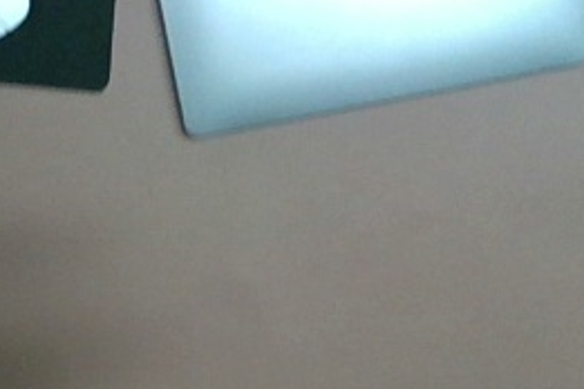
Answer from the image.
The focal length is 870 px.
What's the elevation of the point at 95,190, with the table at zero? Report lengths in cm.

It's 0.0 cm up.

